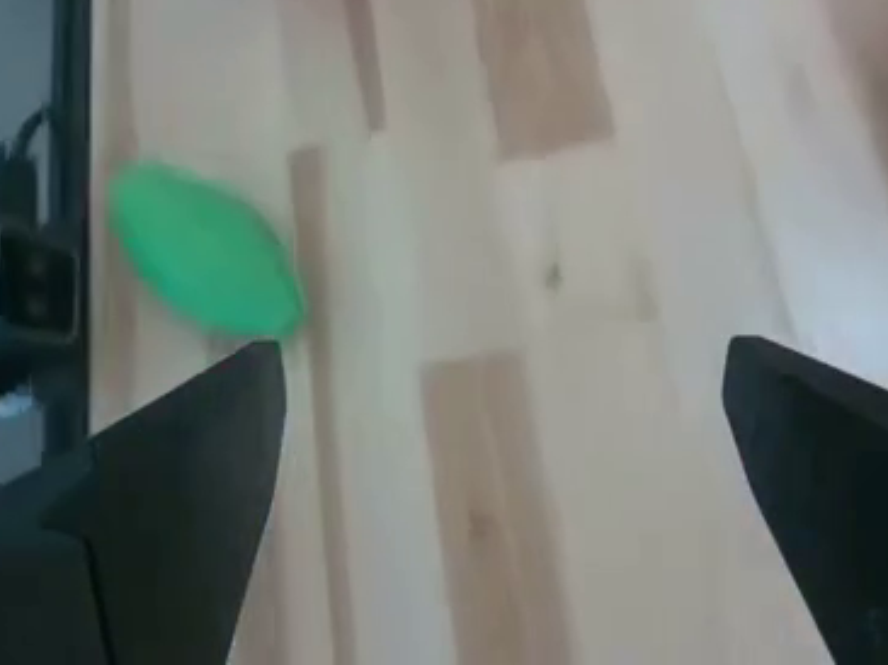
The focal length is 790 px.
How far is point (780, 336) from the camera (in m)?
0.271
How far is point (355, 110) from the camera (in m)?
0.335
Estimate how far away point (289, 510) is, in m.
0.294
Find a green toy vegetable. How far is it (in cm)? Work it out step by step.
Location: (209, 246)
Endpoints: (120, 170), (293, 333)
Size in the image = √((293 − 120)² + (333 − 170)²) = 238 px
Actual size ≈ 9.2 cm
Depth = focal length × actual size ÷ size in the image = 790 × 9.2 ÷ 238 = 30.5 cm
